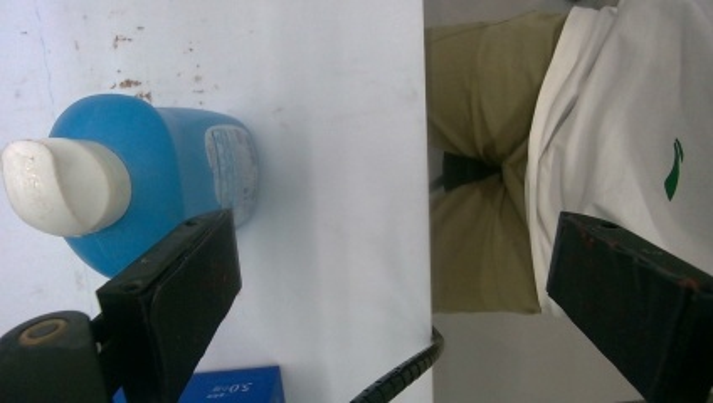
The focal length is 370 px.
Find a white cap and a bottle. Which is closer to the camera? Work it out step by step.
White cap: at (61, 187), depth: about 10.2 cm
Bottle: at (158, 168), depth: about 13.0 cm
Depths: 10.2 < 13.0
Answer: white cap
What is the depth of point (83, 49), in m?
0.274
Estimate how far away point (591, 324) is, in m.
0.081
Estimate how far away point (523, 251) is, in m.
0.391
